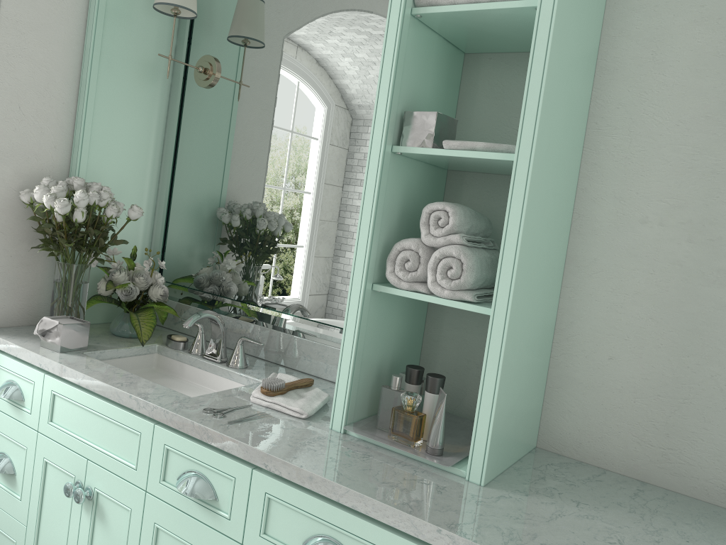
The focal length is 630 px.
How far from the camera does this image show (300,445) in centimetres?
173

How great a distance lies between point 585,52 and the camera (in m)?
1.82

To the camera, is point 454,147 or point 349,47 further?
point 349,47

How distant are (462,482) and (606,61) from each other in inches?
51.5

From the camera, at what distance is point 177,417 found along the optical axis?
1.84 m

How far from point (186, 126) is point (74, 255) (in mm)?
783

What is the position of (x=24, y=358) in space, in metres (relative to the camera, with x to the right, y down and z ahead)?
(-1.23, 0.41, 2.29)

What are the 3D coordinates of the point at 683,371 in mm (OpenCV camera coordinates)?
(908, 355, 1777)

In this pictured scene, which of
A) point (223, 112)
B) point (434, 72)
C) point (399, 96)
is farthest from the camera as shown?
point (223, 112)

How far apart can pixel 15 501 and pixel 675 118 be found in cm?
257

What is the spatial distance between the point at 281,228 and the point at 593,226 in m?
1.24

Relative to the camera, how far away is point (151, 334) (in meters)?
2.53

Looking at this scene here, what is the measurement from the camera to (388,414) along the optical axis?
4904mm

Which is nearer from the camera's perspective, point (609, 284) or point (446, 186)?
point (609, 284)

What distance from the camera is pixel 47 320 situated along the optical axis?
232cm

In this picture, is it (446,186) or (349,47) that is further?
(349,47)

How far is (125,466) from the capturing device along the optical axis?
6.45 ft

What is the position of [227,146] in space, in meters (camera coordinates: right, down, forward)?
(-0.60, -0.44, 2.78)

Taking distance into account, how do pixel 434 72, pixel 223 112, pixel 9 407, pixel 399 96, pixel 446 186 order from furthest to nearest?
1. pixel 223 112
2. pixel 9 407
3. pixel 446 186
4. pixel 434 72
5. pixel 399 96

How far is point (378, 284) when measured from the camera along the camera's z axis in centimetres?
187

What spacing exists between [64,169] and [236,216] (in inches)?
29.2

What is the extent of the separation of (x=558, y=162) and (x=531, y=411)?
745mm

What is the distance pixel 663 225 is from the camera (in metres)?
1.82
